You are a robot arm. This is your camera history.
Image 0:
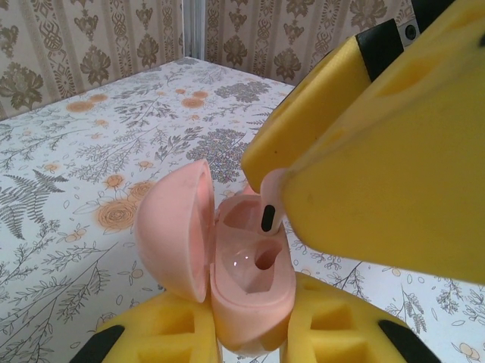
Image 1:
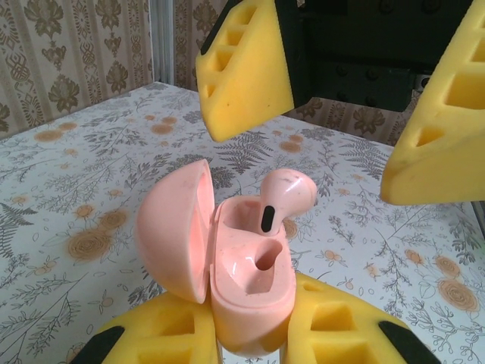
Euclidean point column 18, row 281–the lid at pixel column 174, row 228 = 29.7 cm
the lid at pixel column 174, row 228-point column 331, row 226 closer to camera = the lid at pixel column 174, row 228
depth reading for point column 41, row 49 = 50.3 cm
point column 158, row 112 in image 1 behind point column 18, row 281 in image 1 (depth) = 33.4 cm
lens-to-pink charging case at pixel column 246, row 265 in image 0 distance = 7.6 cm
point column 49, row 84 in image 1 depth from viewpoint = 53.6 cm
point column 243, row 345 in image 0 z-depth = 6.7 cm
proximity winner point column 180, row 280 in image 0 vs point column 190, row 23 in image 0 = point column 180, row 280 in image 0
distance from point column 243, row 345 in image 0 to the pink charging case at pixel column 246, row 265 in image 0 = 1.9 cm
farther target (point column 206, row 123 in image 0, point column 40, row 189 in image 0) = point column 206, row 123 in image 0
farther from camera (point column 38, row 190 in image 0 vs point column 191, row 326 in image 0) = point column 38, row 190 in image 0
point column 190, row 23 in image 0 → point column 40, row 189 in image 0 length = 57.7 cm
